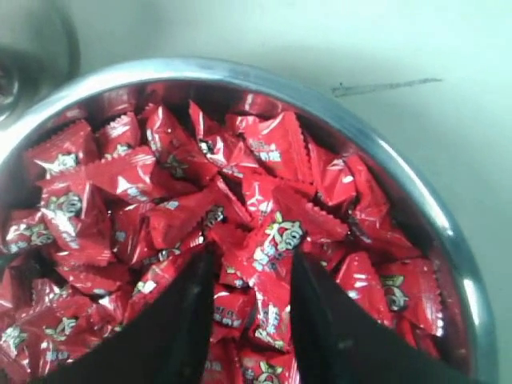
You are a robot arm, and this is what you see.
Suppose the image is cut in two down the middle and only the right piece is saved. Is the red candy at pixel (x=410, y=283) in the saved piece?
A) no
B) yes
B
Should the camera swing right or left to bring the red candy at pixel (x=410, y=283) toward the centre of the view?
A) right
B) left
A
